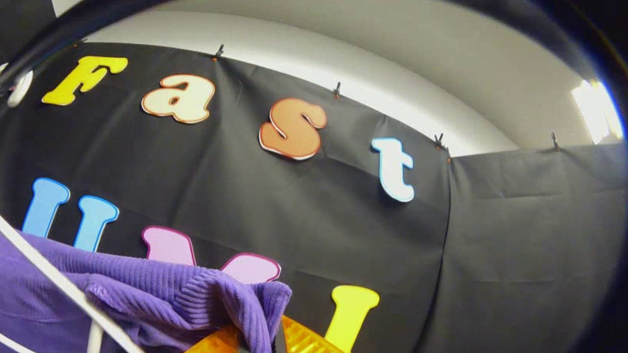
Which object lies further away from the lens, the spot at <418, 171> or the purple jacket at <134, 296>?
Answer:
The spot at <418, 171>
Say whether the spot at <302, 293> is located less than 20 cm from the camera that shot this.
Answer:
Nope
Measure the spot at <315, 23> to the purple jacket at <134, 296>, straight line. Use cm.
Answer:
206.1 cm
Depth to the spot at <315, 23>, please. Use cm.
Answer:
157.9 cm
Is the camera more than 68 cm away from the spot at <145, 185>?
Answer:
Nope
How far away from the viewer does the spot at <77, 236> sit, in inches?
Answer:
15.4 in
